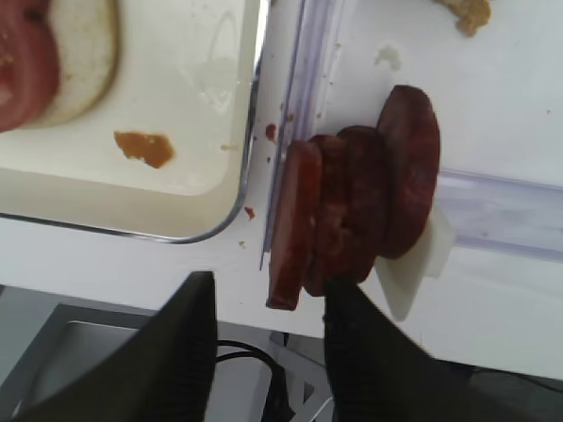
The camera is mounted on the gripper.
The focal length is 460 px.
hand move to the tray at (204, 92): Left: 27 millimetres, up: 39 millimetres, forward: 90 millimetres.
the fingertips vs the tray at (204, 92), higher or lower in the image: Lower.
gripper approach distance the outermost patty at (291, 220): 25 millimetres.
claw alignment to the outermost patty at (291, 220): Right: 6 millimetres, up: 13 millimetres.
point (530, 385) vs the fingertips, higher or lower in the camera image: Lower.
